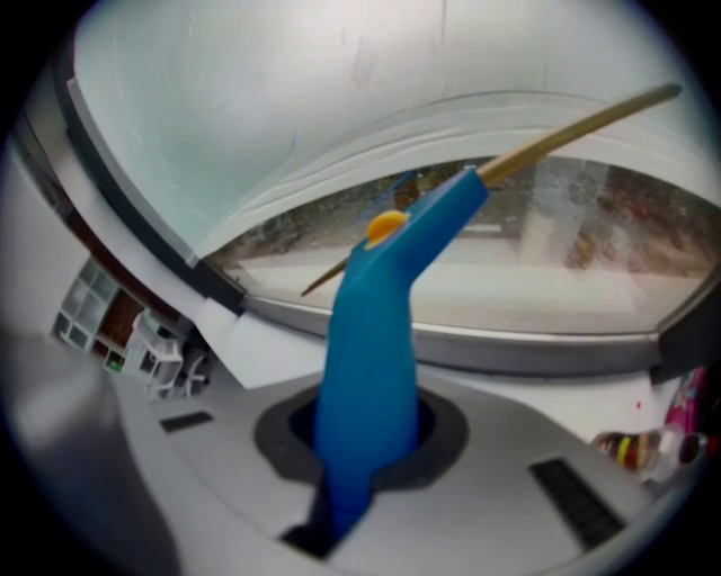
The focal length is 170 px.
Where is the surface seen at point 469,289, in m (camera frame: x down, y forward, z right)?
(0.018, 0.397, 0.270)

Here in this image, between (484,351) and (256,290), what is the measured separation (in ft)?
3.273

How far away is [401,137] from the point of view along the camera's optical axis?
0.101 metres

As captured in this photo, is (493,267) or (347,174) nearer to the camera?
(347,174)

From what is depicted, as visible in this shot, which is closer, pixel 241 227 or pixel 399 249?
pixel 399 249

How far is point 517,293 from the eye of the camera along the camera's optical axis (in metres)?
0.333

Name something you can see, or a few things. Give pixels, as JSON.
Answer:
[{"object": "glass", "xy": [282, 90]}, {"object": "blue handle", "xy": [372, 360]}]

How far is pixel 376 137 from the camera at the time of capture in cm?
10.7

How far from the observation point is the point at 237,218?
0.258m

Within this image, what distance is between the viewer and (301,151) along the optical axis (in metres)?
0.133

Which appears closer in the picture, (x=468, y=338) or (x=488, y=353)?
(x=488, y=353)

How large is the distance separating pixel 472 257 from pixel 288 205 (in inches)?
20.19

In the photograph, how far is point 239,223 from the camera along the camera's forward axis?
267 mm

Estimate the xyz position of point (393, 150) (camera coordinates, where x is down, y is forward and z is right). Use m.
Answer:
(-0.103, 0.110, 0.023)

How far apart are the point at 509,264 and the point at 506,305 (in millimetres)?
155

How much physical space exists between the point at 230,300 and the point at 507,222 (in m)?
1.218

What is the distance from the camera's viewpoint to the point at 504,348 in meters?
0.274

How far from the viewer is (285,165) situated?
0.150 meters
